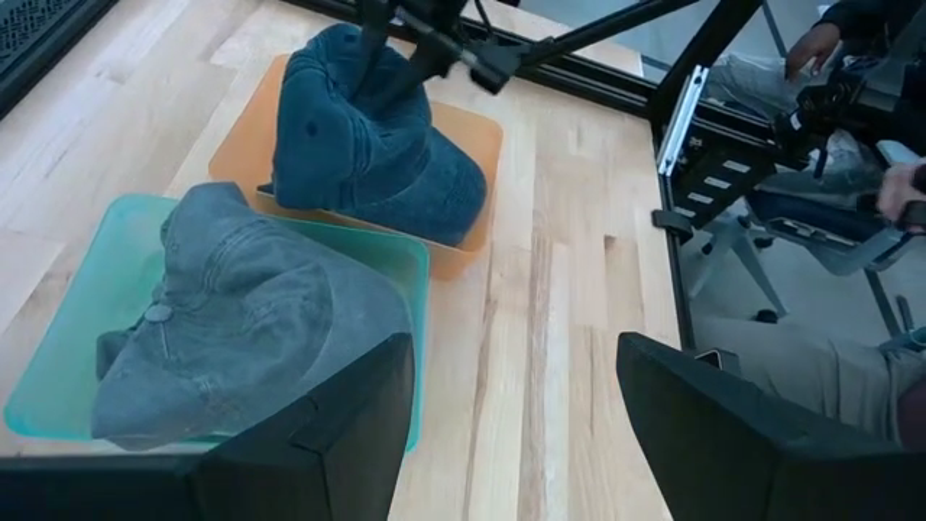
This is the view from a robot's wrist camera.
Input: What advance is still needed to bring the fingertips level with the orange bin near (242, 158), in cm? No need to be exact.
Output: The orange bin near (242, 158) is 36 centimetres ahead.
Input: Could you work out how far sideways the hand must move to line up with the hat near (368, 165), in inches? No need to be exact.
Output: 4 inches left to line up with the hat near (368, 165).
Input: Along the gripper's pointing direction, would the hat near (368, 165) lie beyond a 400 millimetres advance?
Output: no
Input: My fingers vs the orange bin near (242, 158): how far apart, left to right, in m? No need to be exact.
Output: Roughly 0.23 metres left.
